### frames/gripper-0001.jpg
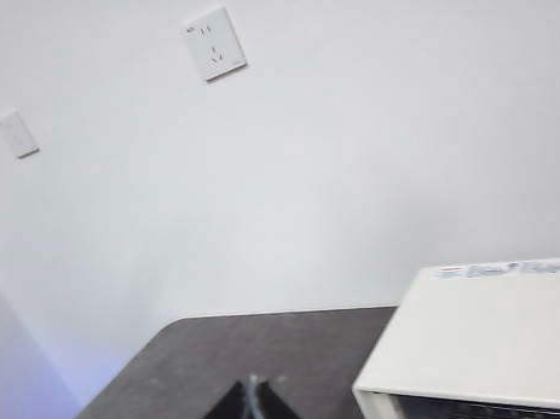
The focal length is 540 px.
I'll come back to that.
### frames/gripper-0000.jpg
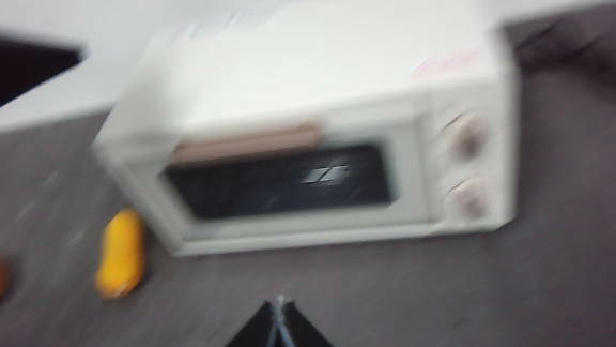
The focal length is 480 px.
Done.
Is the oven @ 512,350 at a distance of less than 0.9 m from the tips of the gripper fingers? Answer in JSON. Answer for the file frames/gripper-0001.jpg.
{"result": true}
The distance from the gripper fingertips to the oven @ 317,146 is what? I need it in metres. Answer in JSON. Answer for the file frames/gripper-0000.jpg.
{"result_m": 0.273}
